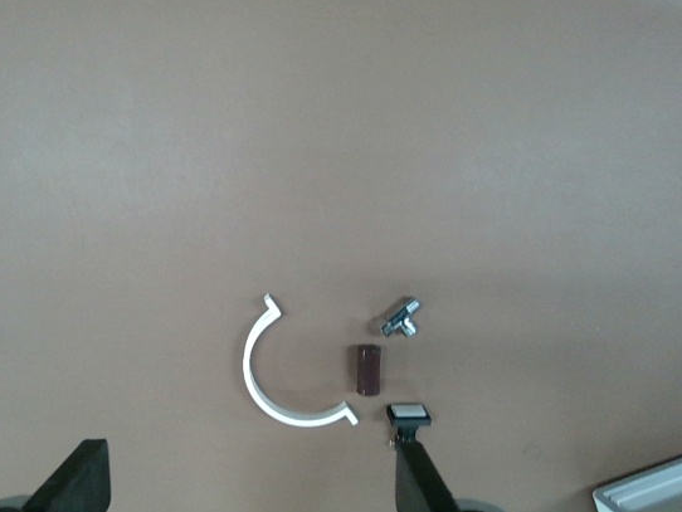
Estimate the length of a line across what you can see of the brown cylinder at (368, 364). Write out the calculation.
Actual size ≈ 6.3 cm
Edges: (368, 395), (369, 345)
Apparent size = √((369 - 368)² + (395 - 345)²) = 50 px
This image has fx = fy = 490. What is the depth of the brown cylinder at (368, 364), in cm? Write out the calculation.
Distance from the camera = focal length × actual size / apparent size = 490 × 6.3 / 50 = 61.7 cm
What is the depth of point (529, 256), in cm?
62.1
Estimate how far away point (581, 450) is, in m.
0.663
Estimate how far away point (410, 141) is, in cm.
59.5
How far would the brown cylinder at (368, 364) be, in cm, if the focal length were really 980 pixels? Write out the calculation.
Distance from the camera = focal length × actual size / apparent size = 980 × 6.3 / 50 = 123.5 cm
